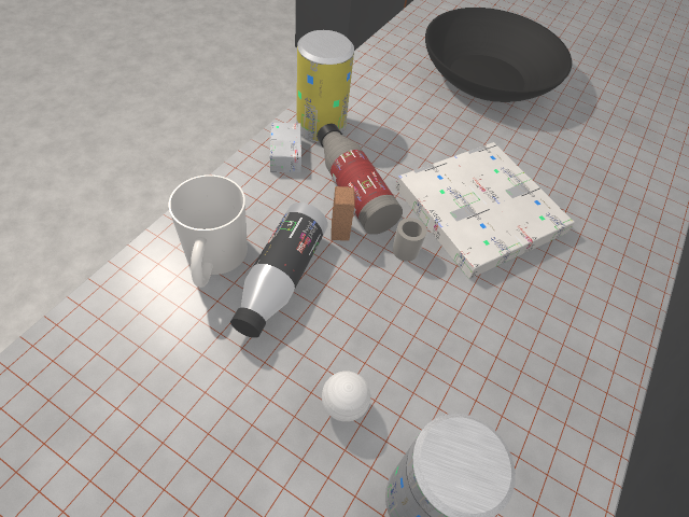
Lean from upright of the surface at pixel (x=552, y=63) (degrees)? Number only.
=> 41
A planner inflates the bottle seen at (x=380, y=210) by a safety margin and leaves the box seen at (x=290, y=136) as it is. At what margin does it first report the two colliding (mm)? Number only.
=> 20
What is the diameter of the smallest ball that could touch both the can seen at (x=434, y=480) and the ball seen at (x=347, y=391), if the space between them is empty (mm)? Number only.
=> 49
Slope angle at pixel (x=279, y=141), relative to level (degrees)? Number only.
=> 0
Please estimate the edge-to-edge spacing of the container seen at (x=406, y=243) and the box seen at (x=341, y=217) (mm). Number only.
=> 49
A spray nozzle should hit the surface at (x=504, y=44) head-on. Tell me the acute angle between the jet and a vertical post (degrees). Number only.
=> 39
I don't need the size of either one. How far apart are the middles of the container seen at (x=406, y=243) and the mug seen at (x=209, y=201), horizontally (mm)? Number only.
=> 209
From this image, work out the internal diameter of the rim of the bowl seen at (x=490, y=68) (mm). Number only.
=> 209
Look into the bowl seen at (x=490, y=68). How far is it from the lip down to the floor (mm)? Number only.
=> 51
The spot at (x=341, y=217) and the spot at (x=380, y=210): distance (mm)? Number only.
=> 43
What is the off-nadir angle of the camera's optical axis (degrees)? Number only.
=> 36
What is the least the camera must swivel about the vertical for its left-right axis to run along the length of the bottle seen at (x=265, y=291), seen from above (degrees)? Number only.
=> 69
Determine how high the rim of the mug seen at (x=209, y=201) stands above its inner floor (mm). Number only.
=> 74
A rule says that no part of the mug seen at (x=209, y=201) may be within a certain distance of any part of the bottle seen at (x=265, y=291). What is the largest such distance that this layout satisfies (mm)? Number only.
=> 22
